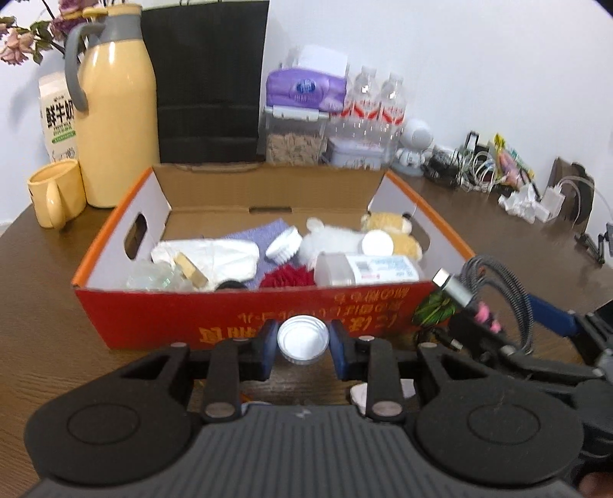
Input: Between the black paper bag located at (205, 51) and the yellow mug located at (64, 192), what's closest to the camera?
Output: yellow mug
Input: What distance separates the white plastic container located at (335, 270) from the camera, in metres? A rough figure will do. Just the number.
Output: 0.20
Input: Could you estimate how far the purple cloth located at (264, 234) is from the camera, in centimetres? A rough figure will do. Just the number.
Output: 34
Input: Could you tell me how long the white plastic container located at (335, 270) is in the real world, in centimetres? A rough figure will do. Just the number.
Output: 9
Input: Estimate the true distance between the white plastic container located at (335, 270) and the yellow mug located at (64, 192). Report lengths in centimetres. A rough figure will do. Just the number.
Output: 40
